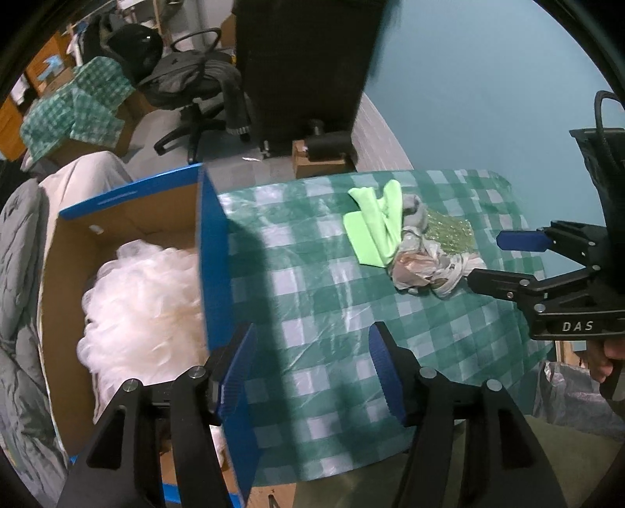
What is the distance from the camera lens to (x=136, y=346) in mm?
133

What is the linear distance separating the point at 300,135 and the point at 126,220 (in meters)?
1.057

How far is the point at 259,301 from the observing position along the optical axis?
0.273 metres

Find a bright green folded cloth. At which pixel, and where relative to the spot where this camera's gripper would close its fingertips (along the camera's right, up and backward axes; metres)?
[375,226], offset (0.076, 0.078, -0.145)

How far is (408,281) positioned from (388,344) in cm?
18.9

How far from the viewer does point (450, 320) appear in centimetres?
28.1

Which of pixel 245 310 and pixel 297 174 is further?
pixel 297 174

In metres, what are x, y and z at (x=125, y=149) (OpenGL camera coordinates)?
(-1.311, 0.799, -1.167)

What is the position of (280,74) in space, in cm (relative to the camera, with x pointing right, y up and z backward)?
(-11.8, 72.3, -70.6)

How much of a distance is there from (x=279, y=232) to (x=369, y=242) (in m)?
0.116

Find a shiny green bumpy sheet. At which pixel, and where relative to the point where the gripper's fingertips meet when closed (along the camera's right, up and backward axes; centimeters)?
(449, 233), offset (20.1, 7.9, -17.7)

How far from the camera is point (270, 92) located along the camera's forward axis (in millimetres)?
784

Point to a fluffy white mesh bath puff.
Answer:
[144,309]

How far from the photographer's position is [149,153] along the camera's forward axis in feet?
3.890

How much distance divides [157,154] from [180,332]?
154.3cm

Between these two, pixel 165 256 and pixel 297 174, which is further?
pixel 297 174

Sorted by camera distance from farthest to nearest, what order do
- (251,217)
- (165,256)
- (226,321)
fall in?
(251,217) → (226,321) → (165,256)

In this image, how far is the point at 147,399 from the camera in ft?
0.198

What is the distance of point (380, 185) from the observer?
33.6 centimetres

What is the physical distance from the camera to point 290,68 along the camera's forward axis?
0.689 m
